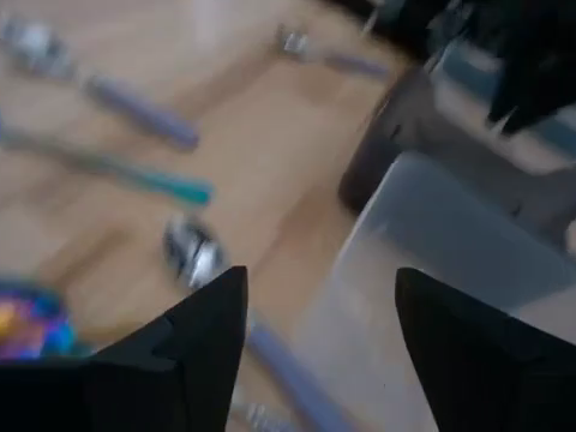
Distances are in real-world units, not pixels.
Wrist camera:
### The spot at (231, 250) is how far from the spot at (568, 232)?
11.0 inches

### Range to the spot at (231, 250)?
10.3 inches

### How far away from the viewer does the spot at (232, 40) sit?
16.7 inches

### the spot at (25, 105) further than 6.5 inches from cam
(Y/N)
Y

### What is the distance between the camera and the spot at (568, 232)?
12.6 inches

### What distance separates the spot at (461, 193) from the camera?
10.1 inches

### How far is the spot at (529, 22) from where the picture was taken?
12.4 inches

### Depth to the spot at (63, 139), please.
10.4 inches

